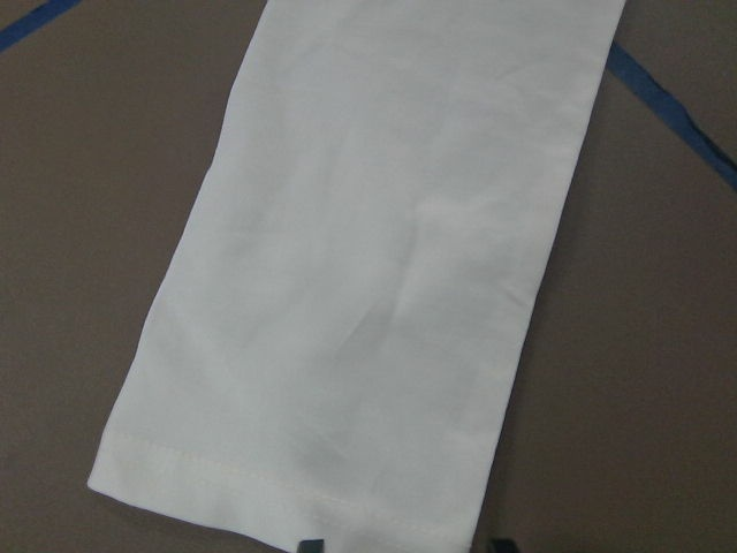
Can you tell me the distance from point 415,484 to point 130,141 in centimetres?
16.2

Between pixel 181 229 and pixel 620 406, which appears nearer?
pixel 620 406

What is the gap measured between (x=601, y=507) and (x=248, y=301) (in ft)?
0.418

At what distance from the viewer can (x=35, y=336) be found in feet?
0.614

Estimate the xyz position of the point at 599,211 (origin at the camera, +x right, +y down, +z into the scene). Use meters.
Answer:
(0.079, -0.023, 0.183)

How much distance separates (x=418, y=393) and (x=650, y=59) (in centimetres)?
14.9

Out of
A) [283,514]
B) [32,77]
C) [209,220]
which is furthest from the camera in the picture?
[32,77]

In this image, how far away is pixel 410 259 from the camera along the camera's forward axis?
0.180 meters

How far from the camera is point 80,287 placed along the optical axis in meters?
0.191

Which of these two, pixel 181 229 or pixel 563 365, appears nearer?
pixel 563 365

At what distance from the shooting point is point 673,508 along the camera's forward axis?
15.7 centimetres

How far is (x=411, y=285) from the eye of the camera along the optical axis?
177mm

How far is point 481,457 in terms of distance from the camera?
0.533 ft

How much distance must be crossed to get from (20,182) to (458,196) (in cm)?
16.6

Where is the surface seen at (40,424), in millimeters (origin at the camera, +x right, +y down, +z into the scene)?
(-110, 49, 179)

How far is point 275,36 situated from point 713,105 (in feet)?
0.536

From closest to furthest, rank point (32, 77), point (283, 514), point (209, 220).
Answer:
point (283, 514) < point (209, 220) < point (32, 77)

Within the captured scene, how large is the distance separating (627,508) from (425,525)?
60 millimetres

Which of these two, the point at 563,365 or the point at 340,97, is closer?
the point at 563,365

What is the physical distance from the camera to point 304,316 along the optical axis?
177 millimetres

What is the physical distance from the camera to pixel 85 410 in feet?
0.588

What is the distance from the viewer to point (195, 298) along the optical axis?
0.604 feet

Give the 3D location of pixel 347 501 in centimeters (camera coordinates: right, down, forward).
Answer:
(-0.7, 6.7, 16.1)
